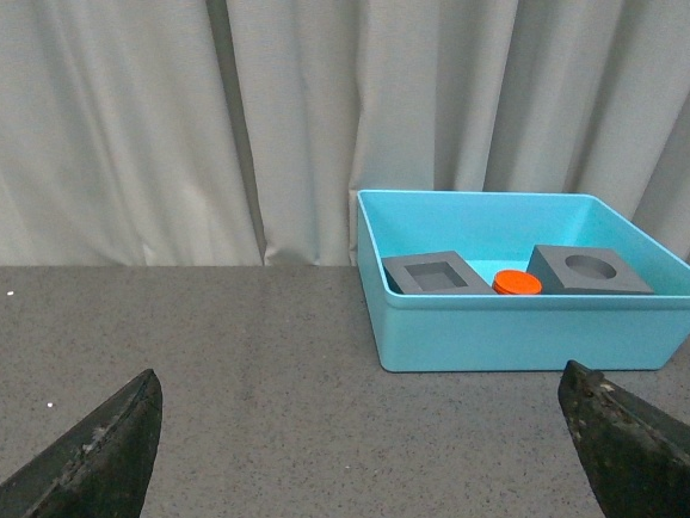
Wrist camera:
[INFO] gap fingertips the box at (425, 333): 36.1 cm
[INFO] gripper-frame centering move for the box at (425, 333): 9.9 cm right; 19.0 cm down
